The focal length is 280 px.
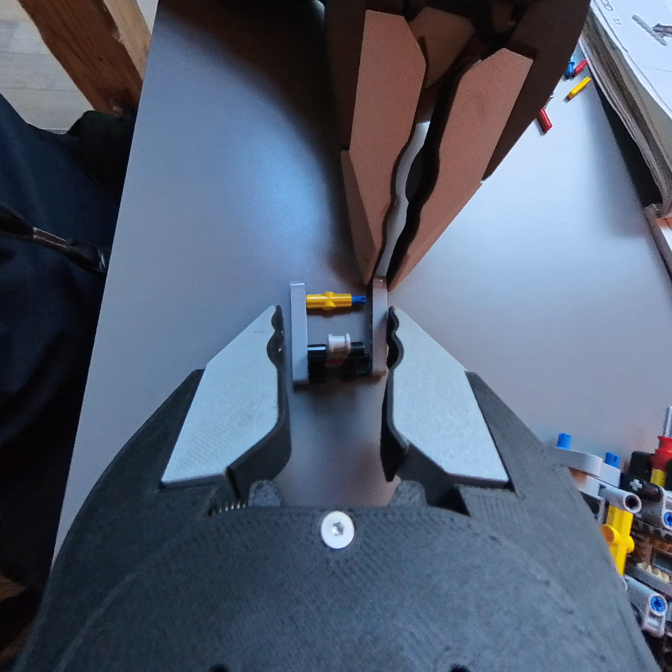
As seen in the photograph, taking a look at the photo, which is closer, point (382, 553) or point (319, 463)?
point (382, 553)

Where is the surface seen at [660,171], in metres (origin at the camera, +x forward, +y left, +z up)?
(0.178, -0.206, 0.104)

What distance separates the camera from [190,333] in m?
0.148

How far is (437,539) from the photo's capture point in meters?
0.049

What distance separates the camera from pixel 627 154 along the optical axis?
0.198 m

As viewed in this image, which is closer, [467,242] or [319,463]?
[319,463]

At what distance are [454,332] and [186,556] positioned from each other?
0.491 feet

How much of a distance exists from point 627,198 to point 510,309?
0.405 ft

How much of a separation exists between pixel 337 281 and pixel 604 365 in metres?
0.158

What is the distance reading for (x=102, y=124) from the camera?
0.308m

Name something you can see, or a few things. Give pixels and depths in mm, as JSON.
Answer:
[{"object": "blue pin", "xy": [358, 300], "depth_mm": 152}, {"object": "open booklet", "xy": [640, 91], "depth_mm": 188}, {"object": "black block", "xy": [317, 354], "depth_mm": 119}]

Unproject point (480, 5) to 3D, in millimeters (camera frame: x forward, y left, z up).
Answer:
(99, -50, 116)

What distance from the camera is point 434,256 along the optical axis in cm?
16.9

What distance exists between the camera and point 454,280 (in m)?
0.166

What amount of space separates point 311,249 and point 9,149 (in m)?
0.180

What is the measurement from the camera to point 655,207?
181mm

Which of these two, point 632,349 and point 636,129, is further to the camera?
point 636,129

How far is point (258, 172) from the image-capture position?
174 millimetres
